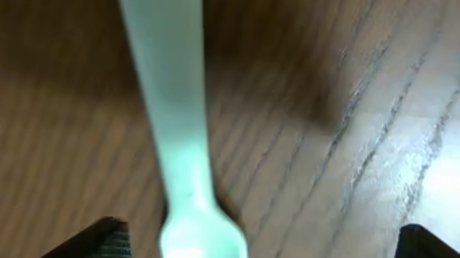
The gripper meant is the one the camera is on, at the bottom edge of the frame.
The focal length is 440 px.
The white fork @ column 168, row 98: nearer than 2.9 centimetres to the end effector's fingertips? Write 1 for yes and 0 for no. 0
